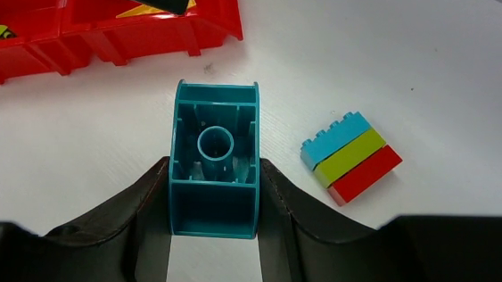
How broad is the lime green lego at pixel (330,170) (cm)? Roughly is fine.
About 2 centimeters.

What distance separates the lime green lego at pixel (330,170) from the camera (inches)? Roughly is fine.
That's 12 inches.

